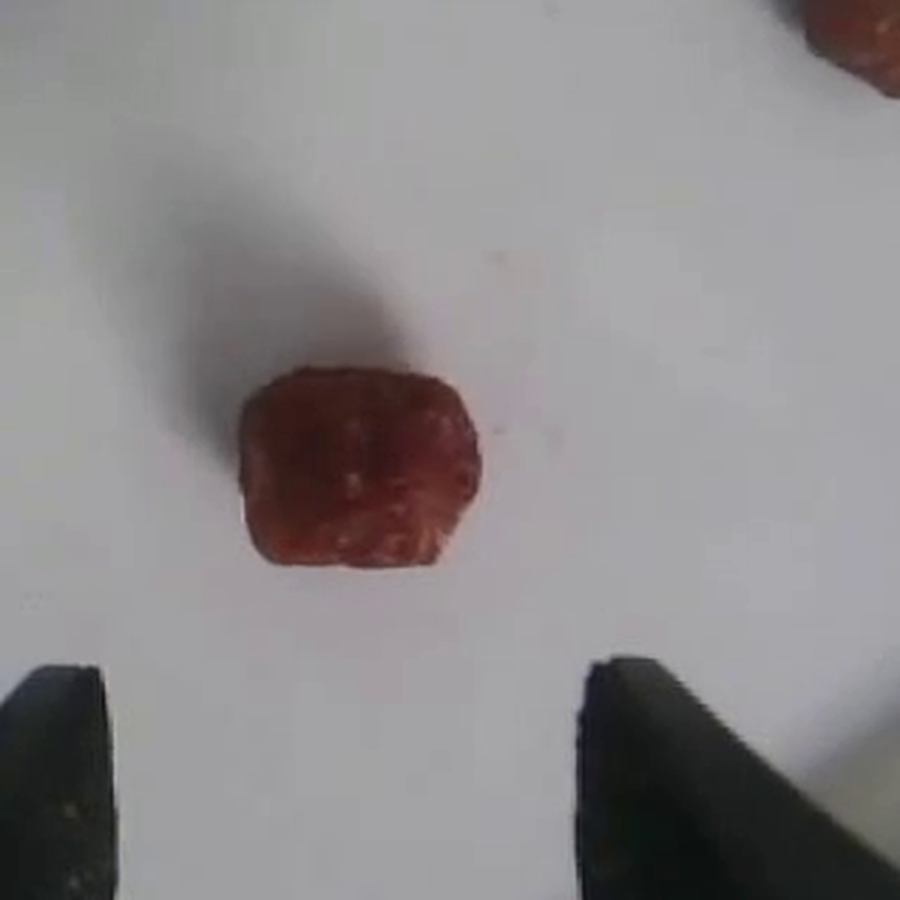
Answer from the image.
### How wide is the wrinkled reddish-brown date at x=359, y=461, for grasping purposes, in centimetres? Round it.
3 cm.

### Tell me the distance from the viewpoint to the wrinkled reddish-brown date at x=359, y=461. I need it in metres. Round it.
0.16 m.

